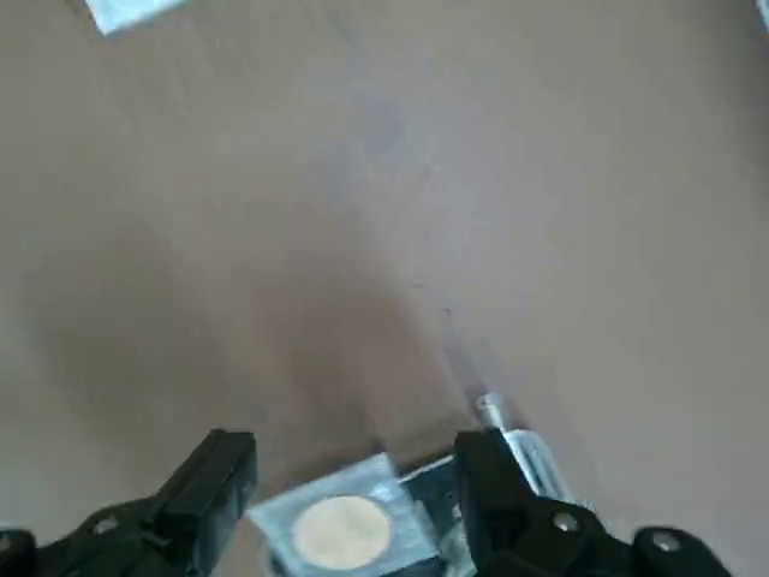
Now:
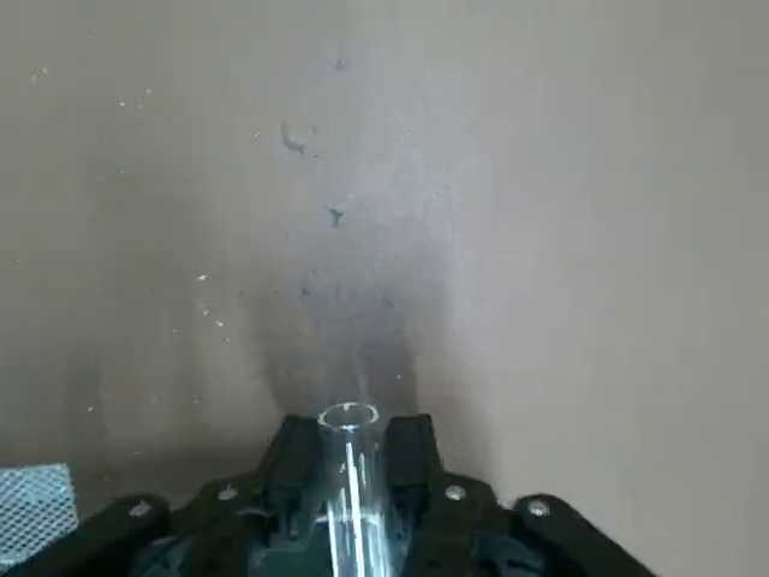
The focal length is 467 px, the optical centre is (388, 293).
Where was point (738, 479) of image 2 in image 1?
[665, 367]
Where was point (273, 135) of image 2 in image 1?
[407, 285]
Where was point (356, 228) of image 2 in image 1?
[458, 314]
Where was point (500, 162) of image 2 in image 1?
[514, 262]
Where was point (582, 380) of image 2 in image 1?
[581, 347]
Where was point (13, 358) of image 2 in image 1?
[329, 419]
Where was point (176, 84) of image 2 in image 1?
[354, 277]
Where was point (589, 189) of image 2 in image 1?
[560, 260]
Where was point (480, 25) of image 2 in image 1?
[485, 200]
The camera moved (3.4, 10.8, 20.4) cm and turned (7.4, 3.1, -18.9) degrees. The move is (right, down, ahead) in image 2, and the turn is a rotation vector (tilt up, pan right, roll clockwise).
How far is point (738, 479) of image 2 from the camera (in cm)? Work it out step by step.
In image 1: (665, 367)
Lens distortion: small
Corrected for the turn = (665, 367) rotated by (-7.4, -3.1, 18.9) degrees = (594, 510)
Parallax in x = 594 - 738 = -144 px
Pixels from centre = 594 - 388 = 206 px
Depth = (focal length * move right - pixels from centre * move ahead) / parallax = (467 * 3.4 - 206 * 20.4) / (-144) = (1587.8 - 4202.4) / (-144) = -2614.6 / (-144) = 18.2 cm
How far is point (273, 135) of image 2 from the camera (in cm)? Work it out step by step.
In image 1: (407, 285)
Lens distortion: small
Corrected for the turn = (407, 285) rotated by (-7.4, -3.1, 18.9) degrees = (374, 347)
Parallax in y = 347 - 135 = 212 px
Pixels from centre = 347 - 293 = 54 px
Depth = (focal length * move down - pixels from centre * move ahead) / parallax = (467 * 10.8 - 54 * 20.4) / 212 = (5043.6 - 1101.6) / 212 = 3942 / 212 = 18.6 cm
